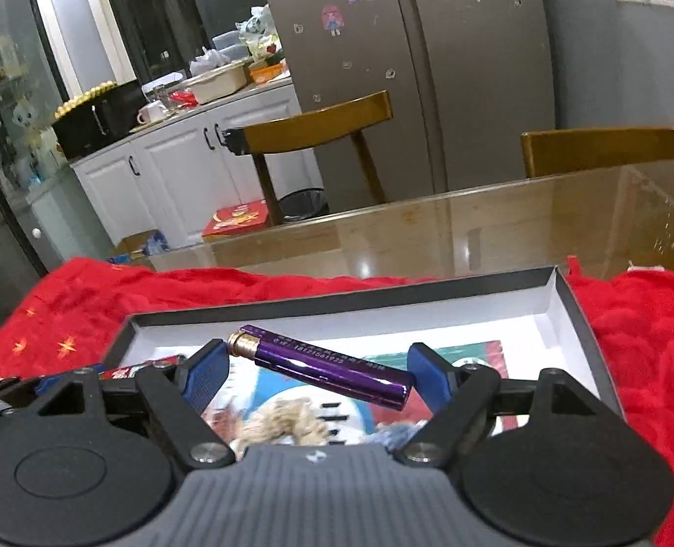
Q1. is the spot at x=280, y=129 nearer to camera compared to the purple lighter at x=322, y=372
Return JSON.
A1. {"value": false}

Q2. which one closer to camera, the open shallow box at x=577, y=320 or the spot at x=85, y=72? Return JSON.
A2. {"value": "open shallow box at x=577, y=320"}

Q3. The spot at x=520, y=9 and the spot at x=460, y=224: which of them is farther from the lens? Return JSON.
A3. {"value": "spot at x=520, y=9"}

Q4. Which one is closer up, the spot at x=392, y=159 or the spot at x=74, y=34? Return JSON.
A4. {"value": "spot at x=392, y=159"}

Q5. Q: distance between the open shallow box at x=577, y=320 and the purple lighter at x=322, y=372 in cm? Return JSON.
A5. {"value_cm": 15.2}

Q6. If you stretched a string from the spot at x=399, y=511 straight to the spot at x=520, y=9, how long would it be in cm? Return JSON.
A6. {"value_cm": 138.9}

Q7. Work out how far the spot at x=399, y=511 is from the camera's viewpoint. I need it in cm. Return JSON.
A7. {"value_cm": 4.4}

